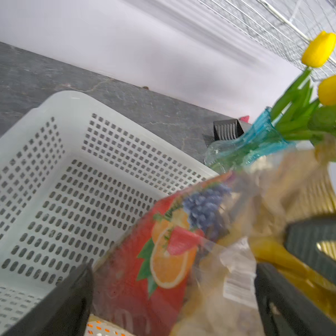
(1) How far from the tips of my gripper is the perforated basket at pixel 74,209?
Solution: Roughly 25.5 centimetres.
